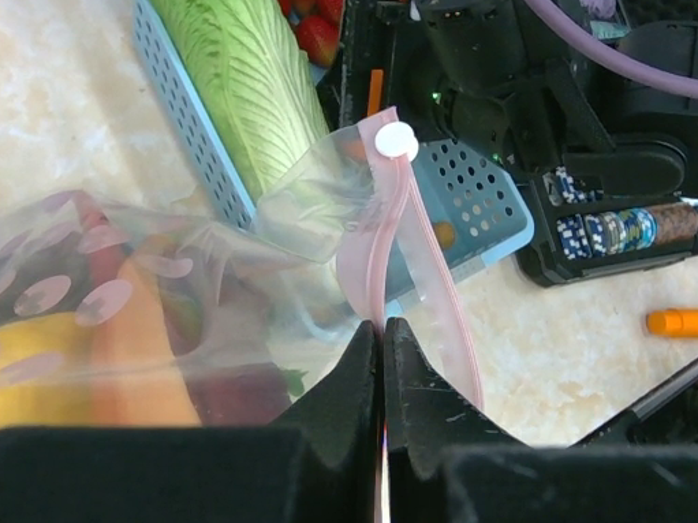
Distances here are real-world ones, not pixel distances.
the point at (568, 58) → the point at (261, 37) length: 19 centimeters
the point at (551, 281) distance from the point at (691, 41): 28 centimeters
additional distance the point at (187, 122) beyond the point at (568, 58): 15 centimeters
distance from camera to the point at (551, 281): 52 centimeters
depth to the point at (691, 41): 27 centimeters
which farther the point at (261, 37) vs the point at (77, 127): the point at (77, 127)
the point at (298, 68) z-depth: 38 centimeters
